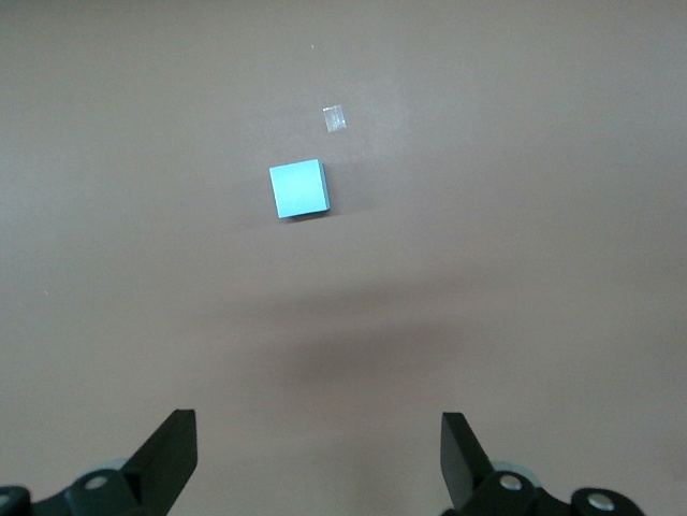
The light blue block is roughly seven centimetres across.
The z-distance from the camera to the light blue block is fifty-two centimetres.
